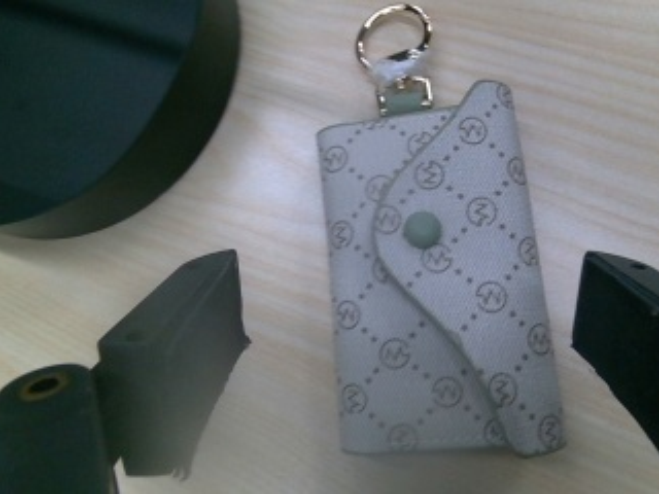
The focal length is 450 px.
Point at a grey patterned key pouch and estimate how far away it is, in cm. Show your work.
Pixel: (445, 365)
Endpoints: (426, 110), (452, 447)
Span in pixels = sqrt((452 - 426)^2 + (447 - 110)^2) = 338 px
Actual span: about 10.0 cm
Depth = focal length * actual span / span in pixels = 450 * 10.0 / 338 = 13.3 cm
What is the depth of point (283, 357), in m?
0.15
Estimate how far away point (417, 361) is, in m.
0.13
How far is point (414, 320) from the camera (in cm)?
12.8
